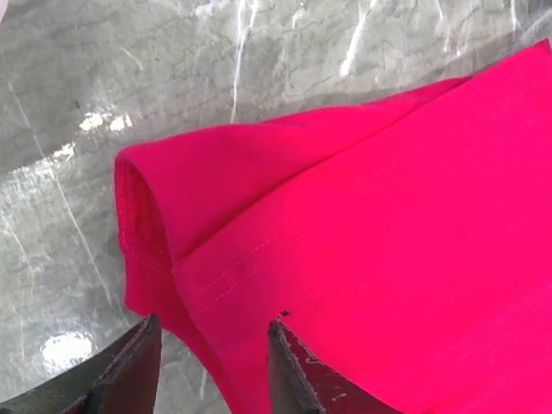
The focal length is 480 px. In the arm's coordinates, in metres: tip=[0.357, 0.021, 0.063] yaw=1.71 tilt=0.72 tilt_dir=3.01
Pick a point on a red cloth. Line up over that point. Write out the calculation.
Red cloth: at (433, 229)
Spot straight below the gripper: (199, 307)
Offset right in the picture ≈ 0.099 m
Offset up in the picture ≈ 0.028 m
Picture right, in the arm's axes = (cos(yaw), sin(yaw)) = (cos(1.71), sin(1.71)) = (-0.139, 0.990)
Picture up, in the arm's axes = (-sin(yaw), cos(yaw)) = (-0.990, -0.139)
Move = offset right · picture right + offset up · picture up = 0.099 · (-0.139, 0.990) + 0.028 · (-0.990, -0.139) = (-0.041, 0.094) m
Target = tip + move = (0.357, 0.021) + (-0.041, 0.094) = (0.316, 0.115) m
Distance to move = √((-0.041)² + 0.094²) = 0.103 m
Lined up to begin with (within 0.02 m)? 0.103 ≥ 0.02, so no
